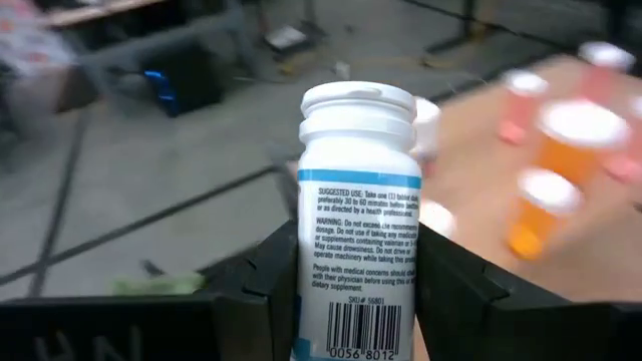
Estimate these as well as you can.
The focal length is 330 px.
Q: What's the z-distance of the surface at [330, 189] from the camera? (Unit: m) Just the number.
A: 0.087
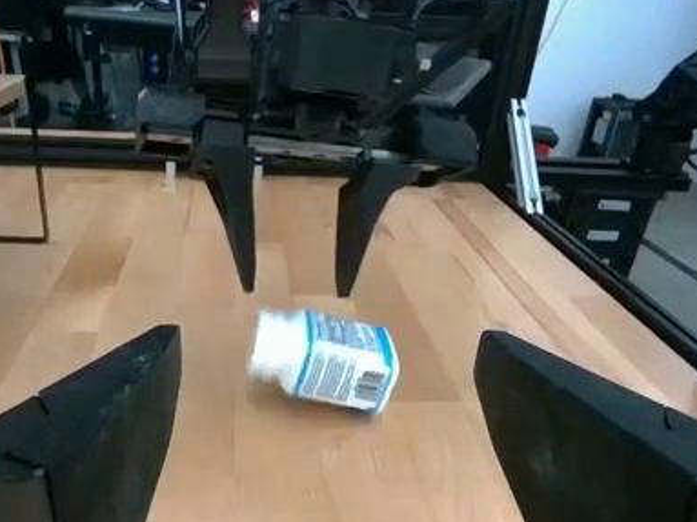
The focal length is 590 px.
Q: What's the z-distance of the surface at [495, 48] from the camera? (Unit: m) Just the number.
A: 0.751
